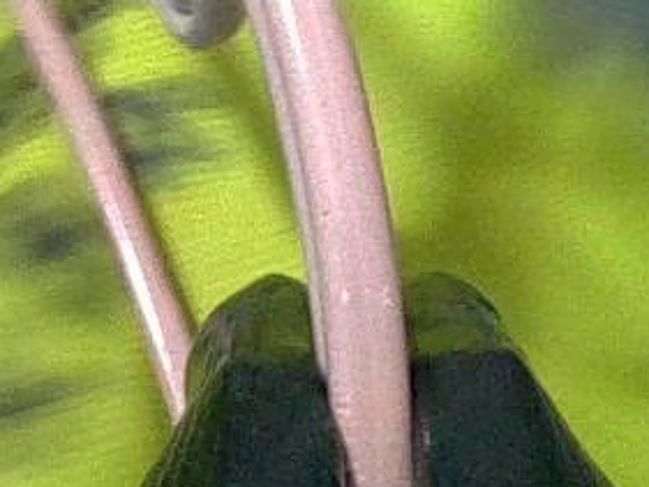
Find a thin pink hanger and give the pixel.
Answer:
[310,190]

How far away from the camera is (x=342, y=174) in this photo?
0.072 m

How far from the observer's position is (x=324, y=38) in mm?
73

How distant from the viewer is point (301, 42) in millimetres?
73

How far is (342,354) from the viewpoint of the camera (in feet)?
0.228

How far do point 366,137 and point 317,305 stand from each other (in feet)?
0.045

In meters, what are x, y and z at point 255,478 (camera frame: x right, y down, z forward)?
(-0.005, 0.016, 0.063)

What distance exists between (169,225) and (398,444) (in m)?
0.056

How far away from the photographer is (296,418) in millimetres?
67

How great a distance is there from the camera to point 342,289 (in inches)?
2.78

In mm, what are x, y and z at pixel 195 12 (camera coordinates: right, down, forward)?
(-13, -23, 93)

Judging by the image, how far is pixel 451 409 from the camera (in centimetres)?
6.8

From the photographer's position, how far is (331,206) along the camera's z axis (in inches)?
2.83
